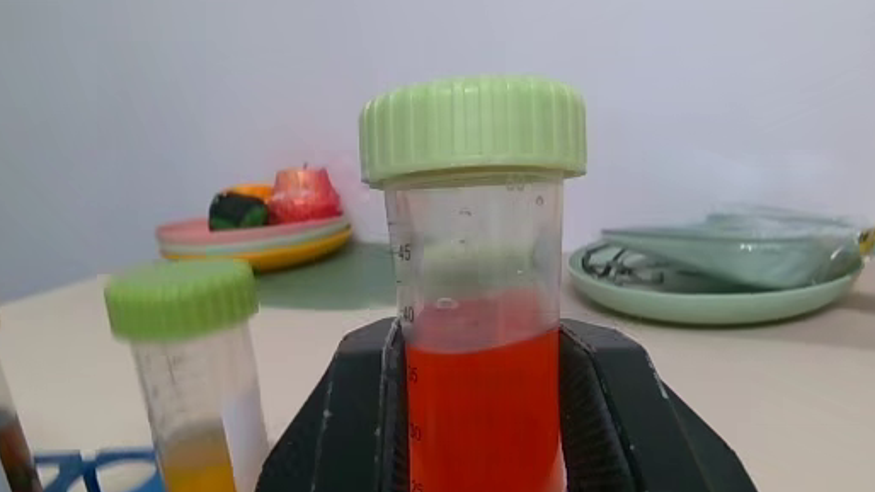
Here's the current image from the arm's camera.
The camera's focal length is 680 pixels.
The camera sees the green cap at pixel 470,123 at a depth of 8 cm.
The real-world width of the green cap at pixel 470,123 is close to 1 cm.
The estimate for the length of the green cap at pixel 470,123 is 3 cm.
